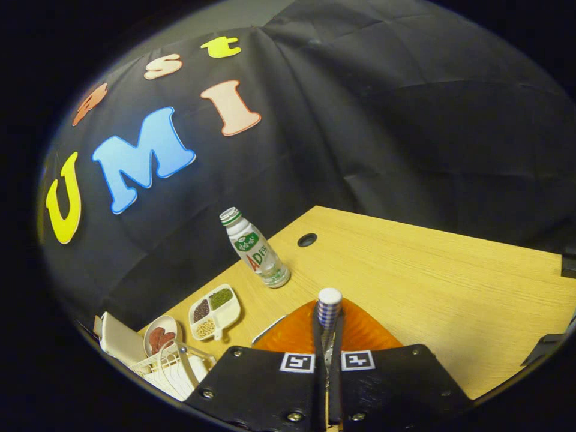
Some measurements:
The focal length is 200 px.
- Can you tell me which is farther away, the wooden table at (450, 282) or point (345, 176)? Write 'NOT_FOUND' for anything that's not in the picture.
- Point (345, 176)
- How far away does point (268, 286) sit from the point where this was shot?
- Roughly 0.400 m
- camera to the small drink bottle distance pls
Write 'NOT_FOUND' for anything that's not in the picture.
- Roughly 0.351 m
